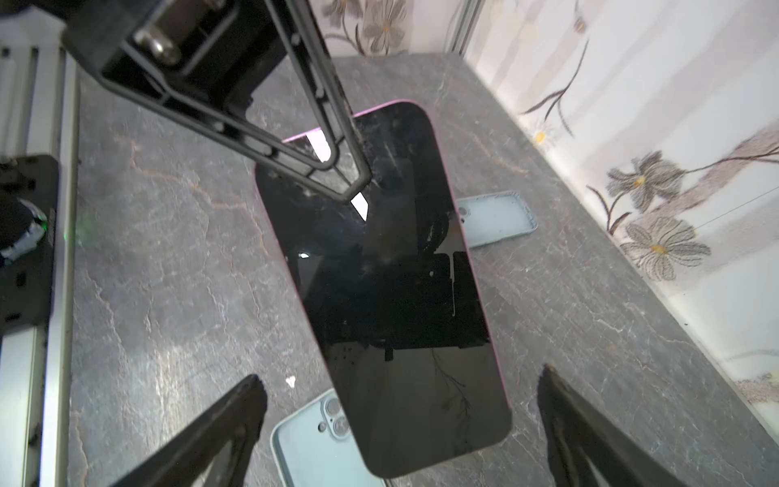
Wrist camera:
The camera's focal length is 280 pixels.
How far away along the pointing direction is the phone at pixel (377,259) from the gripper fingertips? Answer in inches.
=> 1.4 in
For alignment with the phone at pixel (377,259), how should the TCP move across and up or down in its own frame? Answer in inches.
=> left 0.3 in, up 1.1 in
